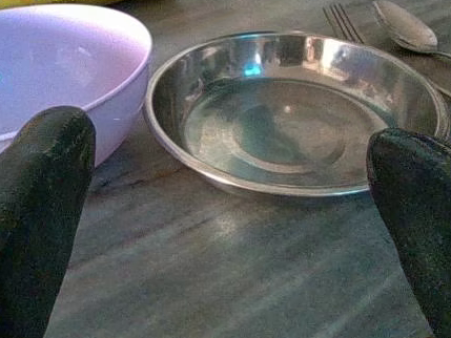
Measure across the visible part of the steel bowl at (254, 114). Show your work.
Actual size ≈ 15.0 cm
Endpoints: (145, 114), (447, 114)
Size in pixels = 447 - 145 = 302 px
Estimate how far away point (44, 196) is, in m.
0.072
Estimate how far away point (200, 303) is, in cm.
16.2
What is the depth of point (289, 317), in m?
0.156
